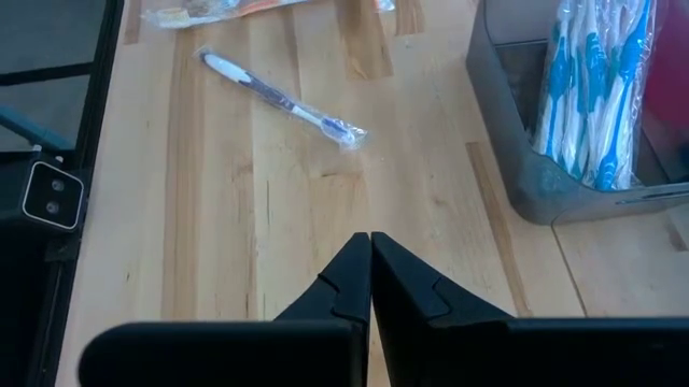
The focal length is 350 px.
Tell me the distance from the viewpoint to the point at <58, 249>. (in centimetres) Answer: Around 27.0 cm.
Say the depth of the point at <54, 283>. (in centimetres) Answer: Around 26.3 cm.
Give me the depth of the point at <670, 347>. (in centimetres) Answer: Around 3.6 cm.
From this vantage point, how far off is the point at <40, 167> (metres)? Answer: Around 0.248 m.
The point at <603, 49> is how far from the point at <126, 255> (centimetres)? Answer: Around 38.1 cm.
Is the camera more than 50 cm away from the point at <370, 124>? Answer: No.
